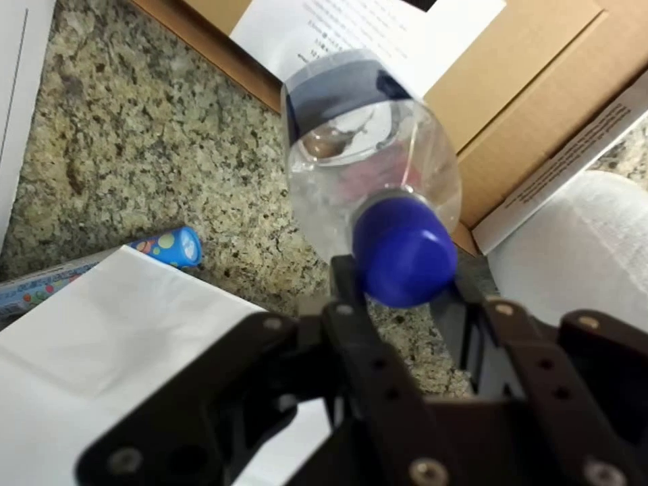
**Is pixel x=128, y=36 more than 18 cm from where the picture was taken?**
yes

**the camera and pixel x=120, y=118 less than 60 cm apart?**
yes

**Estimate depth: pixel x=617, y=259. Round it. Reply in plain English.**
Looks like 28 cm.

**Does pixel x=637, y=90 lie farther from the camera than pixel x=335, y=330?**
yes

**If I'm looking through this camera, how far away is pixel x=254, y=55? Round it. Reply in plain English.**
Roughly 34 cm.

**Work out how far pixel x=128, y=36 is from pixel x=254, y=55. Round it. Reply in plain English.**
Around 11 cm.

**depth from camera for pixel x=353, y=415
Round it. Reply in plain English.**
I'd estimate 9 cm.

